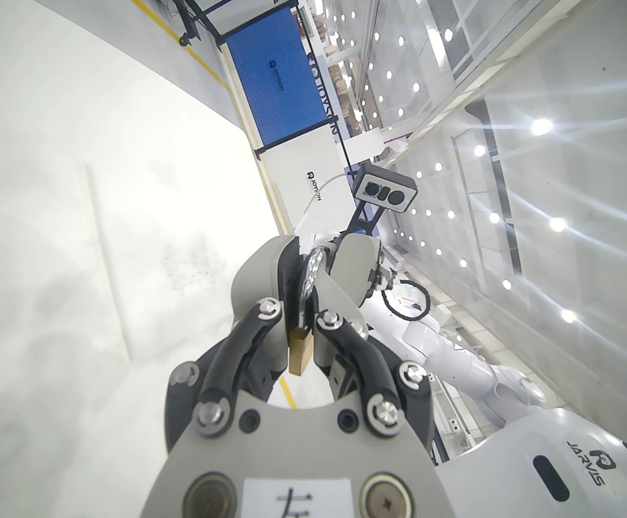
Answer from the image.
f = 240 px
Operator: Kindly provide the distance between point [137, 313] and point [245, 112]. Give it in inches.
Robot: Around 143.9 inches.
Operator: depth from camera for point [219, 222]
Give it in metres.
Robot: Around 0.435 metres.
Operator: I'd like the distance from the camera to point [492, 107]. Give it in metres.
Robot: Around 4.185 metres.
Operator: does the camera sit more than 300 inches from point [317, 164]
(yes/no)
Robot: No.
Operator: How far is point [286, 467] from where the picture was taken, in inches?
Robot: Around 2.0 inches.
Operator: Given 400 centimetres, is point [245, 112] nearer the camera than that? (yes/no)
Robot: Yes.
